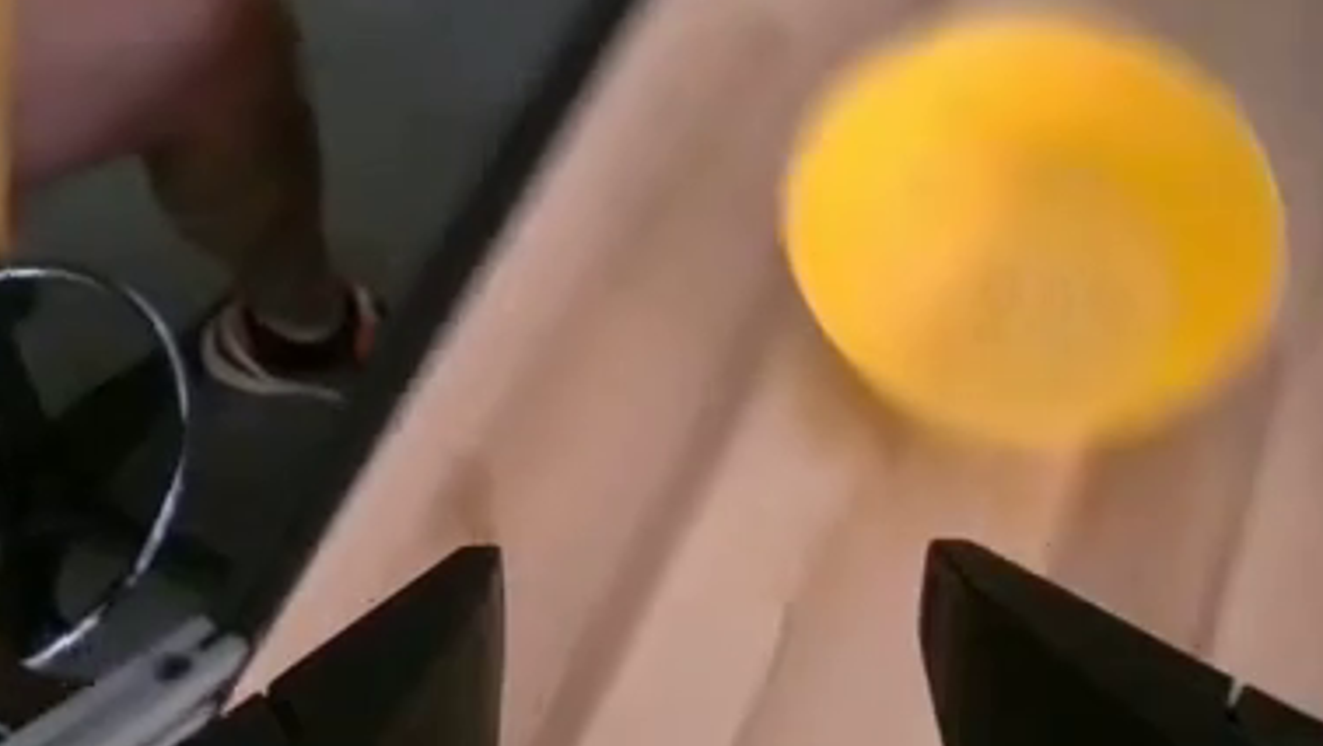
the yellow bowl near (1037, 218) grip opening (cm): 12.0
